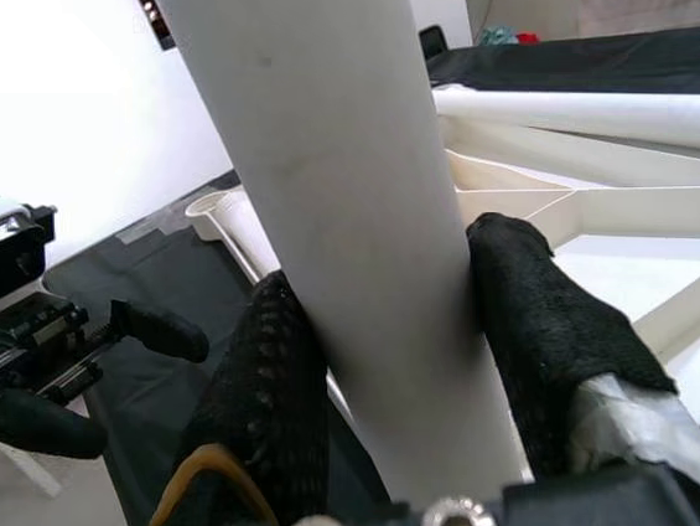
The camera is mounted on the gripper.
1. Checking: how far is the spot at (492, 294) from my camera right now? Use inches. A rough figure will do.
3 inches
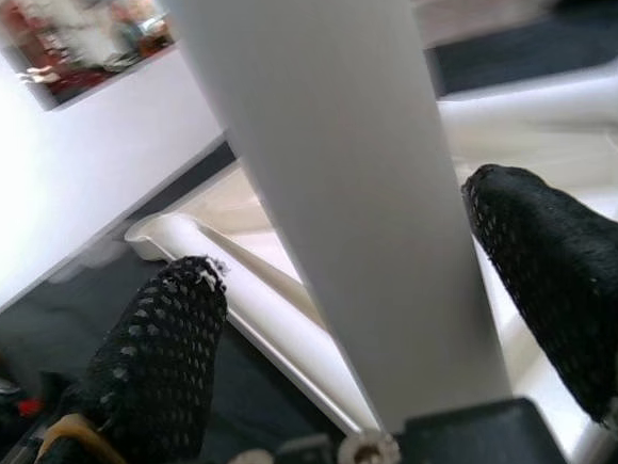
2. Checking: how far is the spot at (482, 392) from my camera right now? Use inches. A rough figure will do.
4 inches
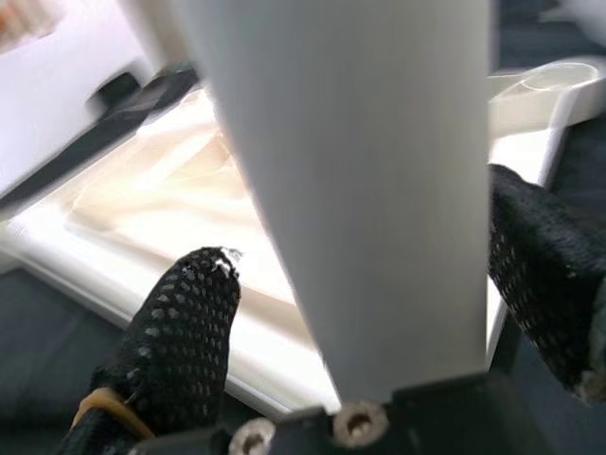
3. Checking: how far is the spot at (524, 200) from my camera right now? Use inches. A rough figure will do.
3 inches
